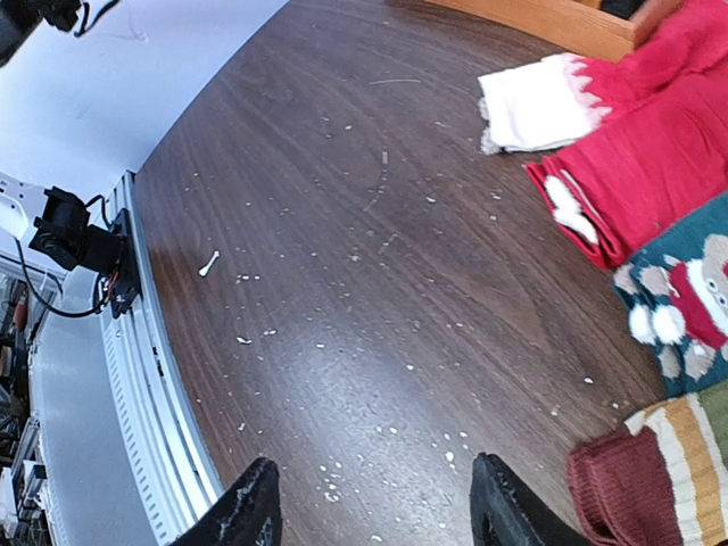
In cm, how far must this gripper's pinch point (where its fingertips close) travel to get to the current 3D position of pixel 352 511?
16.6

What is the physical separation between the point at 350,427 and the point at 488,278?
0.131m

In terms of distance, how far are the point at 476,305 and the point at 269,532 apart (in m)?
0.180

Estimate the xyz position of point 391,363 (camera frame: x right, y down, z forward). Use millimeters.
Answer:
(15, 60, 244)

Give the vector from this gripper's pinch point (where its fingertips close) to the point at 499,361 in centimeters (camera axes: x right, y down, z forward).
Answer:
(7.4, -0.2, 11.9)

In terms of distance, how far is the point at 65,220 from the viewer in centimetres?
38.4

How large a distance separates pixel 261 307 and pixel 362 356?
0.357ft

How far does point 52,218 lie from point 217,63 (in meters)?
0.359

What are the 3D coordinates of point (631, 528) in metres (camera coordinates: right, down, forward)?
(0.126, 0.124, 0.127)

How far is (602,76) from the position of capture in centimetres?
20.5

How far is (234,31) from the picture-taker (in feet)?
1.713

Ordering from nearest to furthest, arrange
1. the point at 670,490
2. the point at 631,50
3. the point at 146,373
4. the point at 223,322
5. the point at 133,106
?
1. the point at 670,490
2. the point at 631,50
3. the point at 223,322
4. the point at 146,373
5. the point at 133,106

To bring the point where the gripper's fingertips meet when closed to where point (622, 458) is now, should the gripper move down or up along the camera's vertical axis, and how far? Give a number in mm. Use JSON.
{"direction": "down", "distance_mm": 39}

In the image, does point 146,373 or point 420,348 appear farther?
point 146,373

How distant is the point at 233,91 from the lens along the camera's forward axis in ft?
1.587

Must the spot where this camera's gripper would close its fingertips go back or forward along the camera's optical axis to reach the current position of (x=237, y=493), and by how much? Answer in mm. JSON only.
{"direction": "back", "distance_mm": 20}

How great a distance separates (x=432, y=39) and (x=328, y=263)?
238mm

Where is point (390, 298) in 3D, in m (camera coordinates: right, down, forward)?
(0.014, 0.019, 0.259)

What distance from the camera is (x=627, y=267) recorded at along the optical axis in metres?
0.175

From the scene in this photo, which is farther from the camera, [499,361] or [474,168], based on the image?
[474,168]

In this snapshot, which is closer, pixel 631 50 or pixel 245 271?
pixel 631 50

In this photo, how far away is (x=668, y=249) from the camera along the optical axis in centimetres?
16.9

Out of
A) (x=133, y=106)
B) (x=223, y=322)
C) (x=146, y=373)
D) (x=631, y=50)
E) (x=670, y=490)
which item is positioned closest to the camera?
(x=670, y=490)

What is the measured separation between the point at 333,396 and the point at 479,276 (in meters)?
0.126

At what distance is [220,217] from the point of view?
39.0cm

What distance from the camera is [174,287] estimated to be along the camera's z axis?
397 millimetres

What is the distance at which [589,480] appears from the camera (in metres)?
0.155
